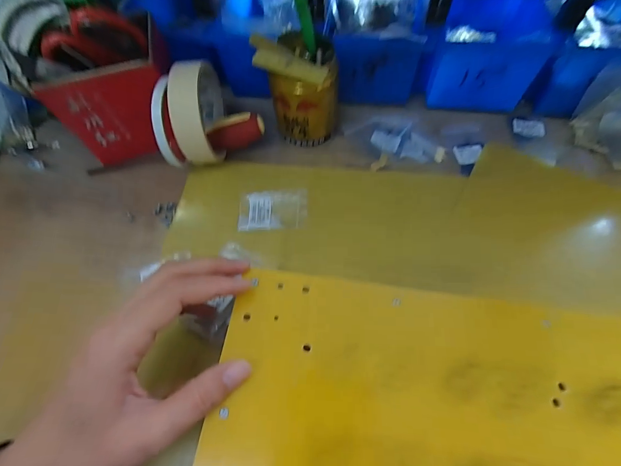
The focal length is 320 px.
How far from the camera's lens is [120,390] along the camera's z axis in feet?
0.510

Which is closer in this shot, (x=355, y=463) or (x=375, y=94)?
(x=355, y=463)

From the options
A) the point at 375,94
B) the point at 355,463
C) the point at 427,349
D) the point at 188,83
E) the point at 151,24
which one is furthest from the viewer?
the point at 375,94

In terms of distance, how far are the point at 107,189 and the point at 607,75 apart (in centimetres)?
50.1

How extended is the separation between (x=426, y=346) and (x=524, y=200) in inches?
7.28

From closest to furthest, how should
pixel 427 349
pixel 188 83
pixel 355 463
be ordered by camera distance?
pixel 355 463
pixel 427 349
pixel 188 83

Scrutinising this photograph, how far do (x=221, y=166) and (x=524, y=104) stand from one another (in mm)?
334

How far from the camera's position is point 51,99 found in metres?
0.267

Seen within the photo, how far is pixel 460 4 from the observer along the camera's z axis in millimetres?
380

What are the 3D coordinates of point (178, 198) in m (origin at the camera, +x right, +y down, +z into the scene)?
(-0.131, -0.034, 0.315)

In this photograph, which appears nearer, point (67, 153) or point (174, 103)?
point (174, 103)

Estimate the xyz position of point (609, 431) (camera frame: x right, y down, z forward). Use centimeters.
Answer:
(16.3, 10.9, 17.3)

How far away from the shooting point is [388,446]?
16.8 cm

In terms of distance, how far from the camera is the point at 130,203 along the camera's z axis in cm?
31.9

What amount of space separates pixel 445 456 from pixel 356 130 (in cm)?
28.9

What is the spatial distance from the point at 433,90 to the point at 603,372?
0.927 ft

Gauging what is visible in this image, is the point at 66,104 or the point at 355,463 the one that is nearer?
the point at 355,463

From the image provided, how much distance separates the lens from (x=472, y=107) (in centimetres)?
34.1

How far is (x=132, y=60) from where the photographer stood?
0.270 meters

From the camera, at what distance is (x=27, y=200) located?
332mm

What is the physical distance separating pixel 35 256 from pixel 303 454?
30.4cm

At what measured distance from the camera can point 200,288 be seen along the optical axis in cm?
18.0

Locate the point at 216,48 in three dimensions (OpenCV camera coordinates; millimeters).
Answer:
(-97, -191, 329)
